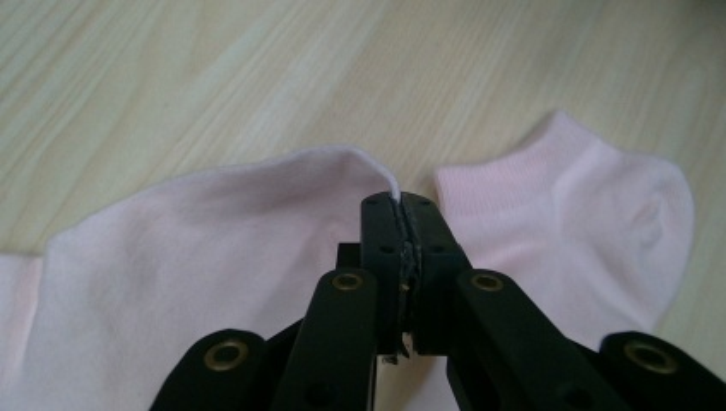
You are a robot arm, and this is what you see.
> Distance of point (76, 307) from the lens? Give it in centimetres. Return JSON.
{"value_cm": 12.5}
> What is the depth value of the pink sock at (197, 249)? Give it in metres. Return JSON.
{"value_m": 0.133}
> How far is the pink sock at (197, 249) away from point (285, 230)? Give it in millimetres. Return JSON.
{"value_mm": 36}
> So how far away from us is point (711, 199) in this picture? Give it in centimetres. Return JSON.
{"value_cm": 14.6}
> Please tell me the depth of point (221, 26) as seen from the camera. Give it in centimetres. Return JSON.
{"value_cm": 15.6}
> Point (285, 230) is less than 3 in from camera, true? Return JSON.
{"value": false}
